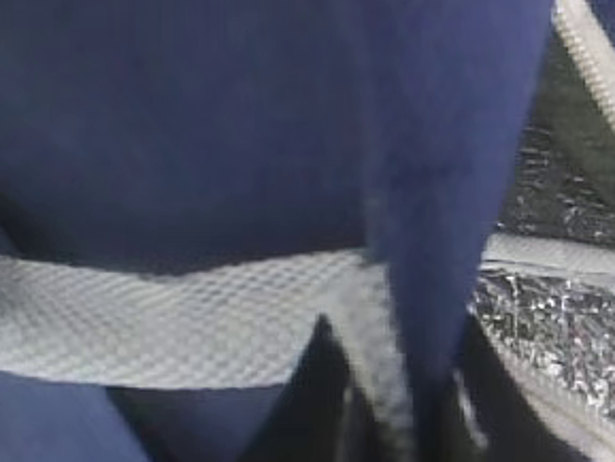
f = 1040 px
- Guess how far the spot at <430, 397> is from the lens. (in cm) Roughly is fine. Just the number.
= 10
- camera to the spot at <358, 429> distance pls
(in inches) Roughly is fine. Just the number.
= 4
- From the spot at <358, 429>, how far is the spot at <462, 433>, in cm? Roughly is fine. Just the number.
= 1
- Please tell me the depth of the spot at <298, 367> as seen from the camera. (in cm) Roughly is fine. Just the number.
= 11
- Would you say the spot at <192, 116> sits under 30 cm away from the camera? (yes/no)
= Yes
